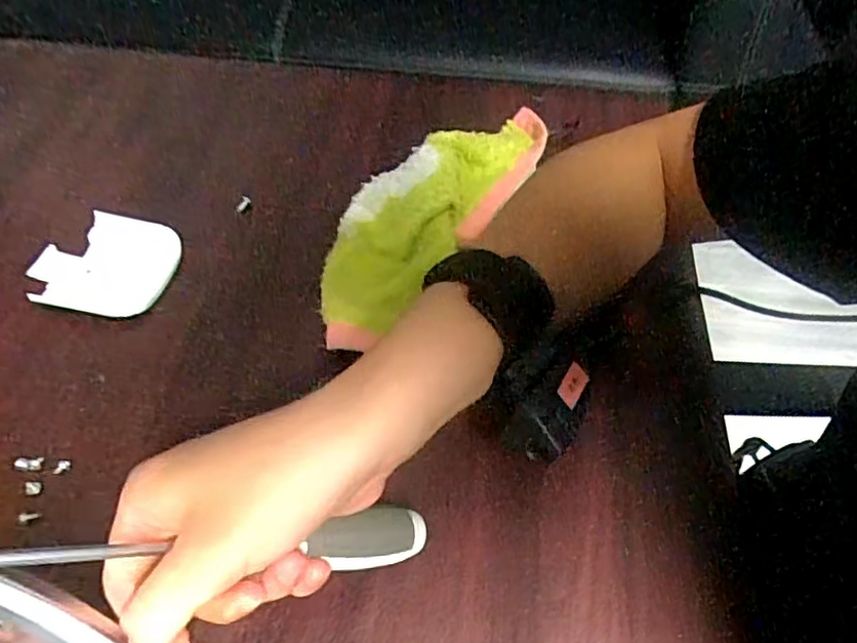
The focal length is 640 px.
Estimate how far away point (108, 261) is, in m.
0.39
